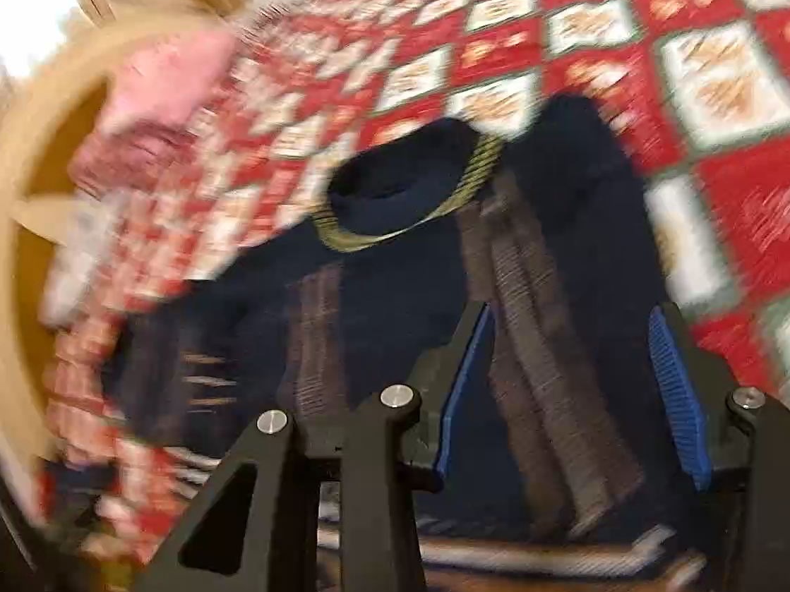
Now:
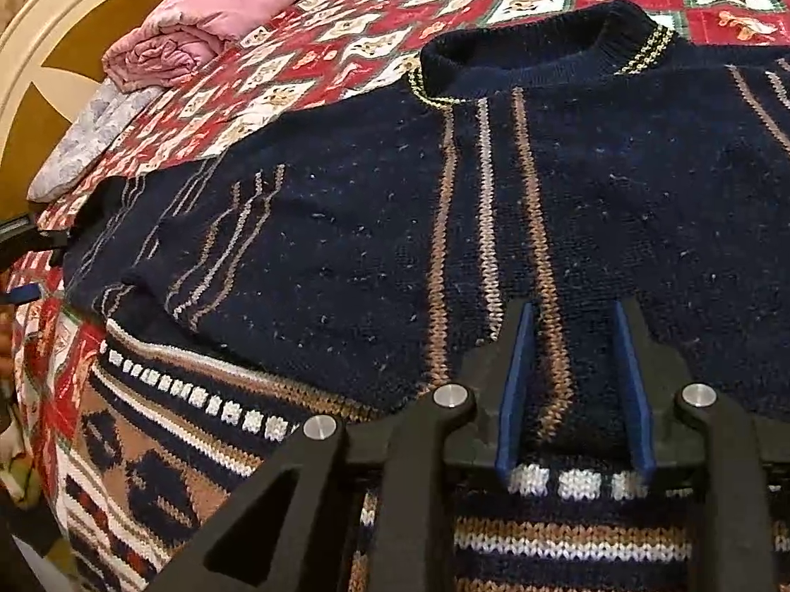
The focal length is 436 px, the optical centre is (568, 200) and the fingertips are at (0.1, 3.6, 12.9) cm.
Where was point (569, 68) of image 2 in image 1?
[420, 194]
